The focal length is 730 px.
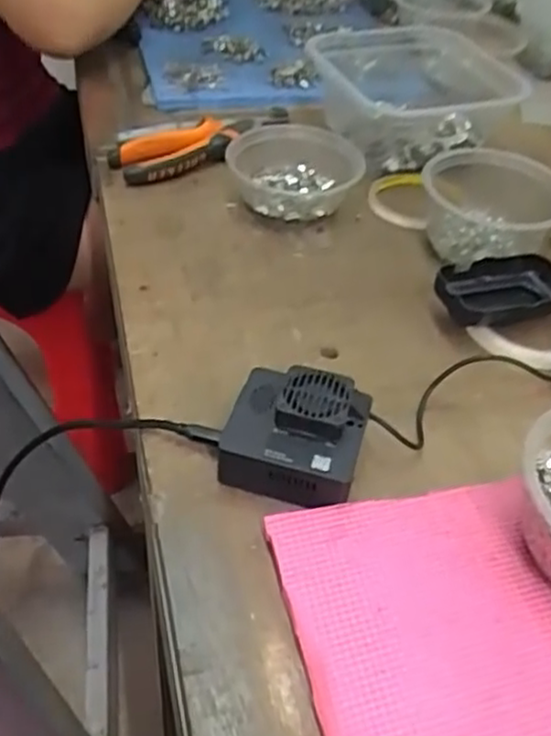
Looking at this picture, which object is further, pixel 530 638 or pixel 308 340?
pixel 308 340

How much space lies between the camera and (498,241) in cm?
59.4

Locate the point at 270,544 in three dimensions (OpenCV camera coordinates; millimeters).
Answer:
(-3, 95, 387)

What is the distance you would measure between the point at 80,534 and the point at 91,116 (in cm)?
55.8

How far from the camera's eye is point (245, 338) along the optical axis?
51.4 cm

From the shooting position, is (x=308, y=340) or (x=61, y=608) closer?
(x=308, y=340)

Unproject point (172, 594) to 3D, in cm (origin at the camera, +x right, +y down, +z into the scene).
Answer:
(-5.4, 11.8, 37.3)

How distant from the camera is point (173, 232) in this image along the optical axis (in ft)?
1.962

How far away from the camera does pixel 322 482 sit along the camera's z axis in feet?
1.310

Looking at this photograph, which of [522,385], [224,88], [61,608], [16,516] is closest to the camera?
[522,385]

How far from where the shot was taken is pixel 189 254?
0.584 meters

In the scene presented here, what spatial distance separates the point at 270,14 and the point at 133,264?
1.717 feet

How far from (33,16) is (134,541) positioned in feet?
2.339

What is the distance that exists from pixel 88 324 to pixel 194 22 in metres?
0.579

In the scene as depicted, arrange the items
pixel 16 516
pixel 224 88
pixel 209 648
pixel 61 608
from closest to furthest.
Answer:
pixel 209 648, pixel 224 88, pixel 16 516, pixel 61 608

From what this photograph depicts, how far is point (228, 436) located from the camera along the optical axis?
1.380 feet

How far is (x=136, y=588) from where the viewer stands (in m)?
1.089

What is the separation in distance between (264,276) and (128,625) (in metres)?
0.721

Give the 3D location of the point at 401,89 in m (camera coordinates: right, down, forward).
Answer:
(0.135, -0.299, 0.802)

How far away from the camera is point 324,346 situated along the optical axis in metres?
0.518

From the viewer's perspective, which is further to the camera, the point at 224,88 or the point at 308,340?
the point at 224,88

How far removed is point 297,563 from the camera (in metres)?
0.378

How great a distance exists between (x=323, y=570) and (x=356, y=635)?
0.121ft
